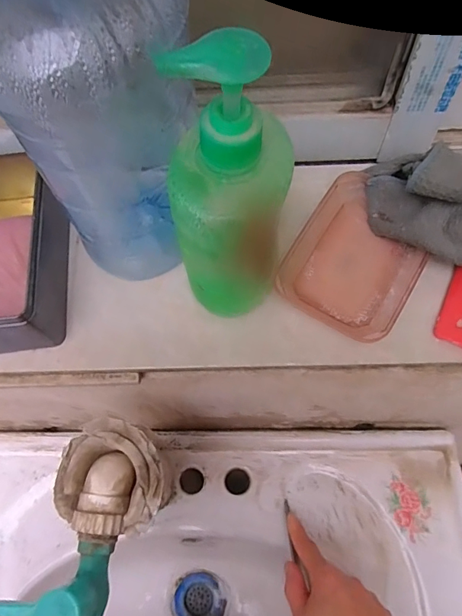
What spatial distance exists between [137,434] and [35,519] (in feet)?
0.82

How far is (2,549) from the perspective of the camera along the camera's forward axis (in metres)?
0.46

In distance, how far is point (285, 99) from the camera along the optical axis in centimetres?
35.3

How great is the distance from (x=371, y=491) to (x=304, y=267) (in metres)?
0.28

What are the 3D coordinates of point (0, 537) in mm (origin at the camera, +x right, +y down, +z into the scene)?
(-245, 244, 461)

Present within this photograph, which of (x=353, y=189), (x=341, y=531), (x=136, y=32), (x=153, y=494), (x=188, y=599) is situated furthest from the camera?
(x=188, y=599)

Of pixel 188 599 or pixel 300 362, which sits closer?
pixel 300 362

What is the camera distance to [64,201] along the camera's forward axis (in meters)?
0.26

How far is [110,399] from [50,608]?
161 millimetres

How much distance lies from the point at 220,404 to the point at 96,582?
0.586 feet

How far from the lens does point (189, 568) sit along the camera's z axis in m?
0.55

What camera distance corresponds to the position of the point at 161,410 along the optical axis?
0.43 m

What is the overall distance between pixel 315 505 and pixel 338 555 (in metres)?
0.05

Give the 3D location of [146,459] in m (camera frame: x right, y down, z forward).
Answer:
(-0.061, 0.108, 0.311)

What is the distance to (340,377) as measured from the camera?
0.34m

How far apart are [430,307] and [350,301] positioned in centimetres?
6.0

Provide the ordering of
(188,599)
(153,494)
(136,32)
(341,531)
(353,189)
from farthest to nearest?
(188,599), (341,531), (353,189), (153,494), (136,32)

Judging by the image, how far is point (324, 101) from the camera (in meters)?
0.35

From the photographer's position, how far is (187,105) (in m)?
0.22

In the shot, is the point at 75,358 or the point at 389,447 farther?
the point at 389,447

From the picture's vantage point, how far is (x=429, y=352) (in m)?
0.31

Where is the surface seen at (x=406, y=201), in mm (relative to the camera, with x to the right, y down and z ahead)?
(135, -82, 334)

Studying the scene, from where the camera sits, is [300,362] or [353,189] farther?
[353,189]
